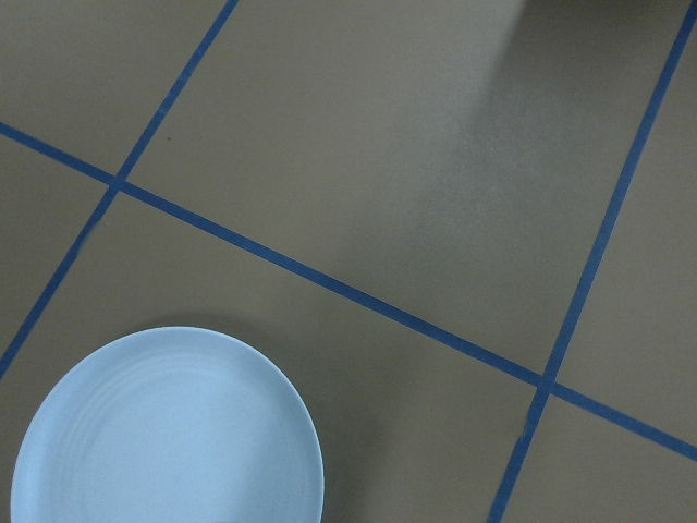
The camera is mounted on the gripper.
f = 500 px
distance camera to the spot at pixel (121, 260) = 43 centimetres
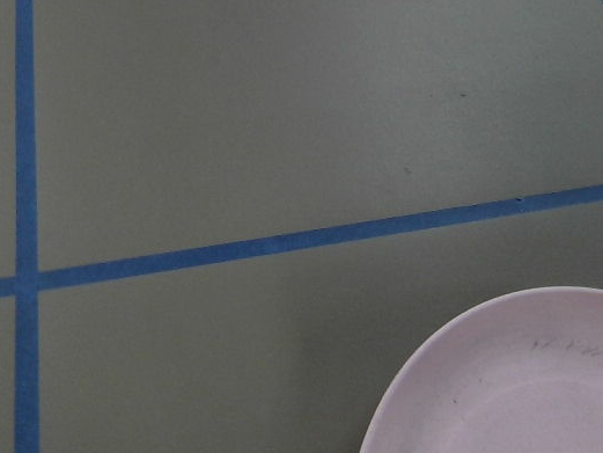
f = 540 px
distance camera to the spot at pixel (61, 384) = 25 centimetres
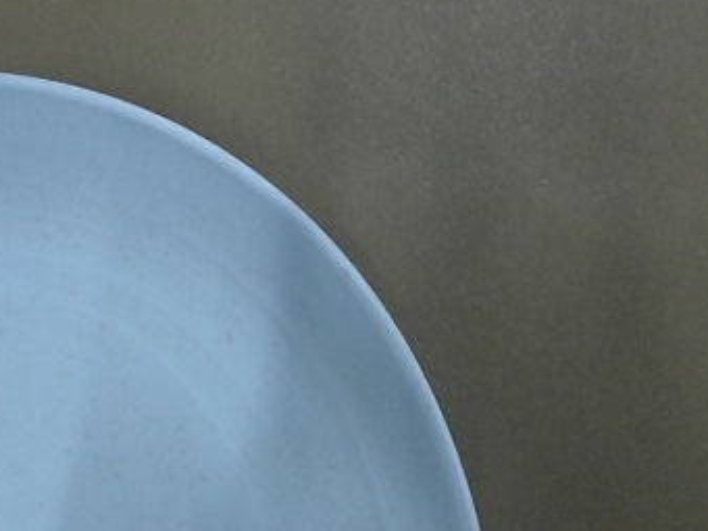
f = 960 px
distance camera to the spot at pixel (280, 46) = 23 centimetres
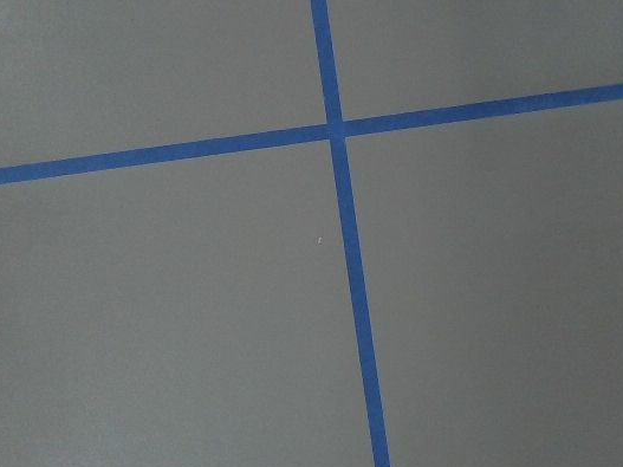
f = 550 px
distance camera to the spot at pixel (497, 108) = 35 centimetres
